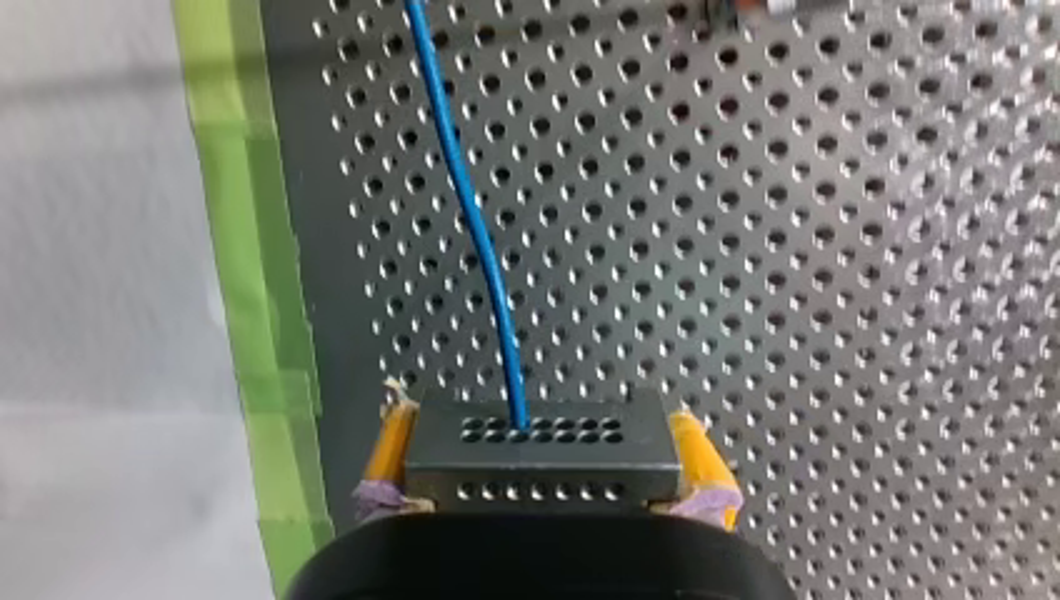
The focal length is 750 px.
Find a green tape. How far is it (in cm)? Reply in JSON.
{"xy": [208, 33], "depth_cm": 33.2}
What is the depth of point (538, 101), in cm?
32.7
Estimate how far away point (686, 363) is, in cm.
36.6
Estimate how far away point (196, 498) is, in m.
0.425
